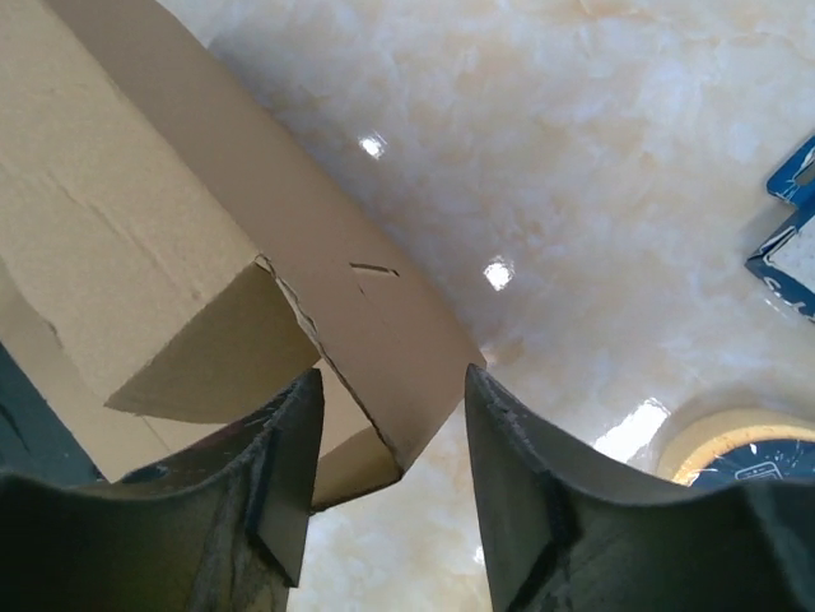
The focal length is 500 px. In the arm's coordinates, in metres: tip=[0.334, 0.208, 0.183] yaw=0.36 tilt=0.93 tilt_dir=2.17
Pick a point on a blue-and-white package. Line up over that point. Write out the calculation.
Blue-and-white package: at (795, 241)
Where the gripper would land: (394, 377)
Error right in the picture: about 0.152 m
Error up in the picture: about 0.055 m
Picture right, in the arm's axes = (cos(yaw), sin(yaw)) = (cos(0.36), sin(0.36)) = (0.936, 0.352)
Picture up, in the arm's axes = (-sin(yaw), cos(yaw)) = (-0.352, 0.936)
Move = error right * picture right + error up * picture up = 0.152 * (0.936, 0.352) + 0.055 * (-0.352, 0.936) = (0.123, 0.105) m
Target = tip + move = (0.334, 0.208) + (0.123, 0.105) = (0.457, 0.313) m
Length of the move = sqrt(0.123^2 + 0.105^2) = 0.162 m
Lined up before moving (within 0.02 m)? 0.162 >= 0.02, so no
